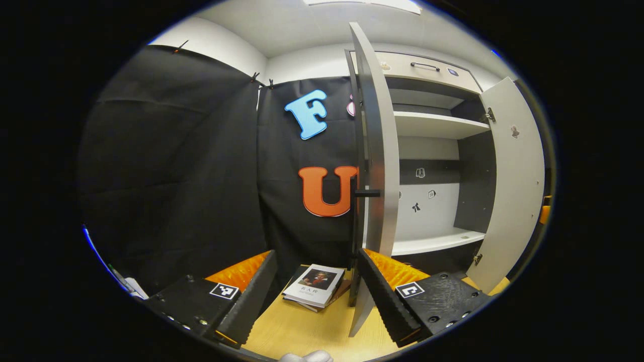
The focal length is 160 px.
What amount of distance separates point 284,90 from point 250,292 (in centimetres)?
110.6

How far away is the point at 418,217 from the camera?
0.551m

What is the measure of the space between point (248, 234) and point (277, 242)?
0.182m

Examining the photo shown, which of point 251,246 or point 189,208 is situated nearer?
point 189,208

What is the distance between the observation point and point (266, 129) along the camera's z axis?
87.8 cm

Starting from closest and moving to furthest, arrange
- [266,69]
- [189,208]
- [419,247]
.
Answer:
[419,247], [189,208], [266,69]

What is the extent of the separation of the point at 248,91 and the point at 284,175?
671 mm

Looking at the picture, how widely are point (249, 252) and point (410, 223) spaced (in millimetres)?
878

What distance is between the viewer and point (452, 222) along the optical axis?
51.4 centimetres

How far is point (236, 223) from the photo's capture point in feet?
2.513

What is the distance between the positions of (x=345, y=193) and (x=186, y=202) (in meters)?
0.763

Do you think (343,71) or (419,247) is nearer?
(419,247)

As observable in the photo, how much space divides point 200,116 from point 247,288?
0.812 meters

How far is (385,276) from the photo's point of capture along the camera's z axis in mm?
92

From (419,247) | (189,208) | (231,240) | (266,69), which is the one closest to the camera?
(419,247)

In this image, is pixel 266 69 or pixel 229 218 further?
pixel 266 69

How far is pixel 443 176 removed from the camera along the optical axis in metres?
0.519

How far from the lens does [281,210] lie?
0.874 m

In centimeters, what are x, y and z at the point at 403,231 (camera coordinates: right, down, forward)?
(33.8, 21.7, 56.3)

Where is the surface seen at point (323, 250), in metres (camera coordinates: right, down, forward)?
(0.018, 0.427, 0.841)

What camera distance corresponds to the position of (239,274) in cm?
9.5

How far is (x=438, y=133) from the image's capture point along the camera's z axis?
1.462 feet

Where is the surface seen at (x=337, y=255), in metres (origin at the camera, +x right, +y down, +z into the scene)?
(0.098, 0.464, 0.829)
